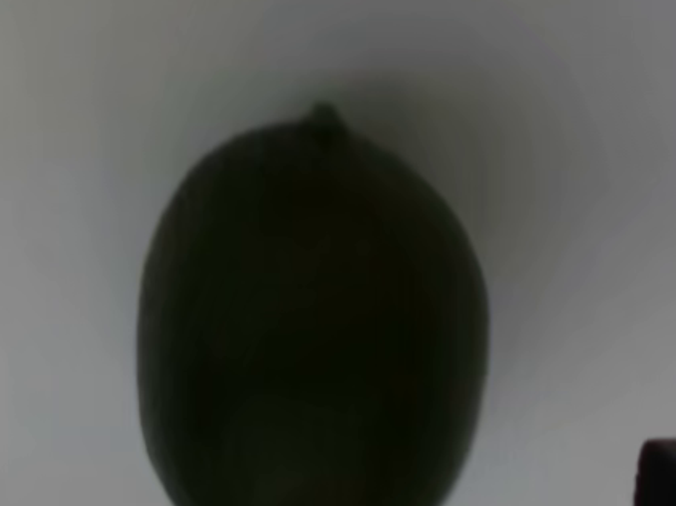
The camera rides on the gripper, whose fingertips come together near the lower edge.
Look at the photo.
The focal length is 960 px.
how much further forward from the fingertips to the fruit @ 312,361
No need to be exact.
3 centimetres forward.
